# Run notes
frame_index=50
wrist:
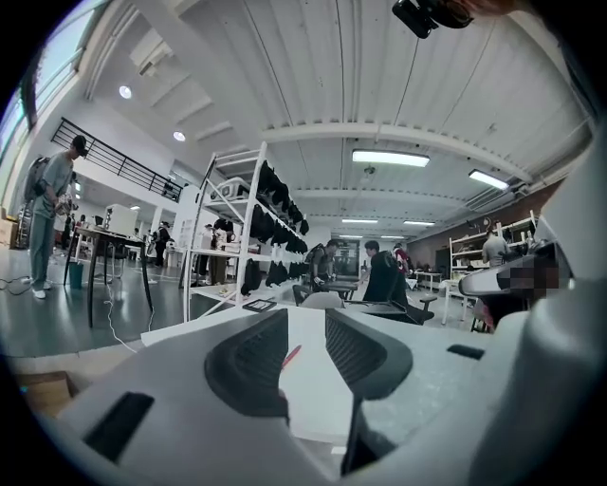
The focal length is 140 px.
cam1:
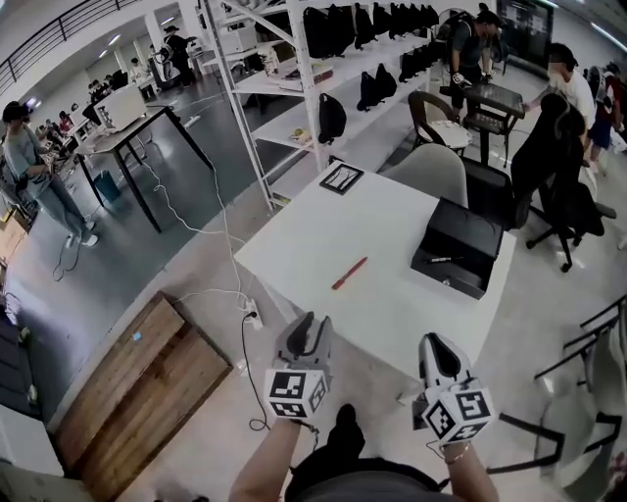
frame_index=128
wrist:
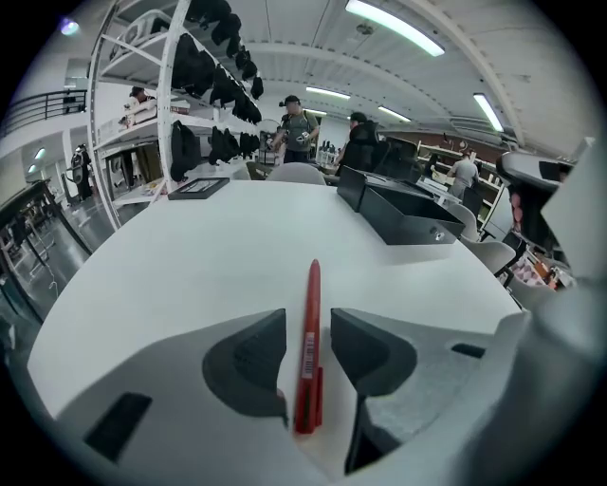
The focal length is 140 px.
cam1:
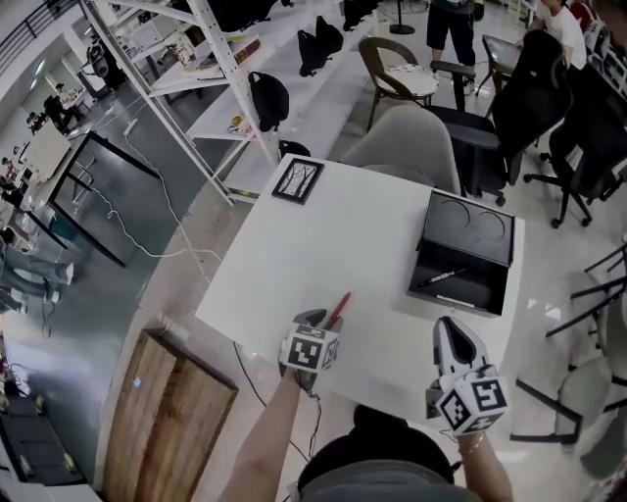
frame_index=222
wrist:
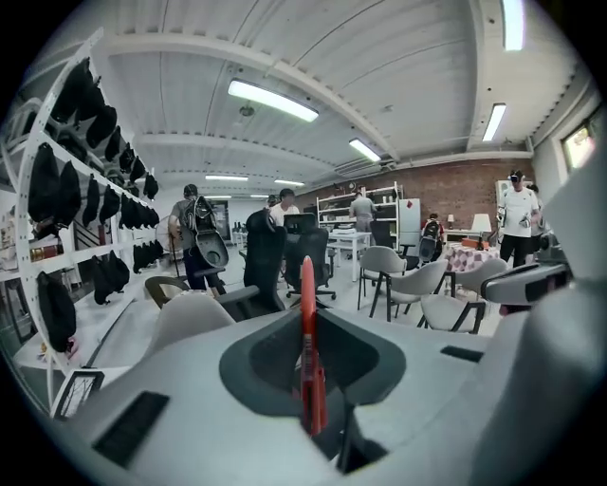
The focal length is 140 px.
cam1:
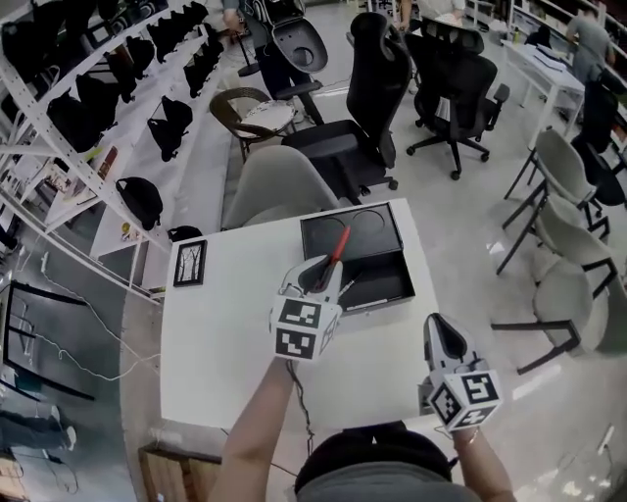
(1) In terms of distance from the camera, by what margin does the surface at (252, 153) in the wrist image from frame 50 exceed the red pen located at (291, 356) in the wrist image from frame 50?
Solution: 0.79 metres
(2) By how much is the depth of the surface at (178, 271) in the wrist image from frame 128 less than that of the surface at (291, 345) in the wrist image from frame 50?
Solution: 0.22 metres
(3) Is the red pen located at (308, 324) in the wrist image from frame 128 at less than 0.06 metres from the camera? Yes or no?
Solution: No
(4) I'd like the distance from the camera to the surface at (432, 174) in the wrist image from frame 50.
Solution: 2.19 metres
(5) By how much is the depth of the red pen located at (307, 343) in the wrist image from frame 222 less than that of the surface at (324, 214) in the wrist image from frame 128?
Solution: 0.18 metres
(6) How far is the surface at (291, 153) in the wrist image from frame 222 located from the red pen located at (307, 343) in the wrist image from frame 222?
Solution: 3.88 metres
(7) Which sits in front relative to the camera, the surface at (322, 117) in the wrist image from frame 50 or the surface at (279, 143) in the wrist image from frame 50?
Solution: The surface at (322, 117) in the wrist image from frame 50
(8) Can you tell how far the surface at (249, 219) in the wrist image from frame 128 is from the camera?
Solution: 0.23 metres
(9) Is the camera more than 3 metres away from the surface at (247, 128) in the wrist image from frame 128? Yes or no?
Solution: No
